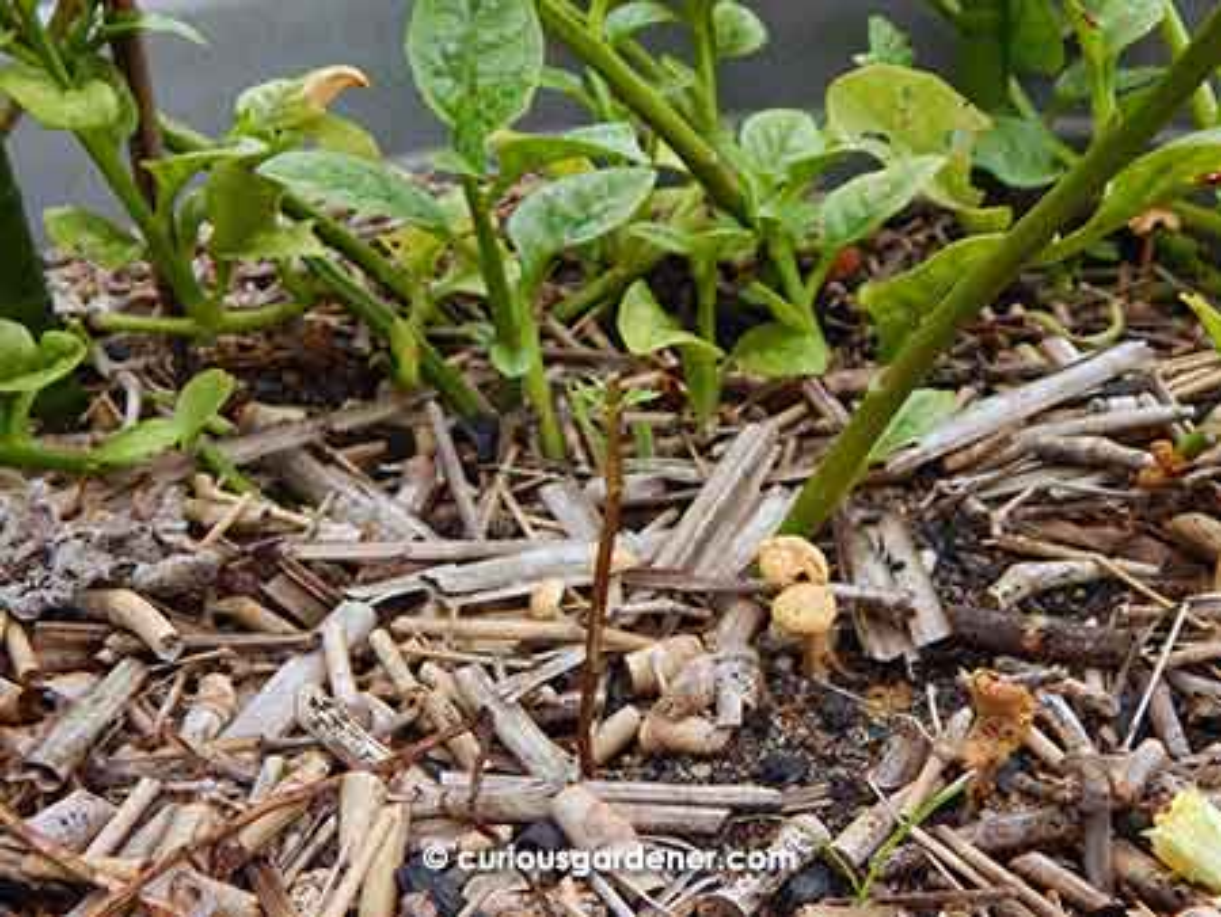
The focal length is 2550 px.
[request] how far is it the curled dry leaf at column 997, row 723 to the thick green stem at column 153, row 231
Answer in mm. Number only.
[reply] 281
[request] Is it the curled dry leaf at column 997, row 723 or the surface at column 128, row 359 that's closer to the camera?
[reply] curled dry leaf at column 997, row 723
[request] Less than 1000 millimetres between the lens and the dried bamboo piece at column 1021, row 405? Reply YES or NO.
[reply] YES
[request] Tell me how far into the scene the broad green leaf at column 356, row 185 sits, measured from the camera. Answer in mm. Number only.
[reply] 700
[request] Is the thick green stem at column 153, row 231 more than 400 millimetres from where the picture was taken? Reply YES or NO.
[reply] YES
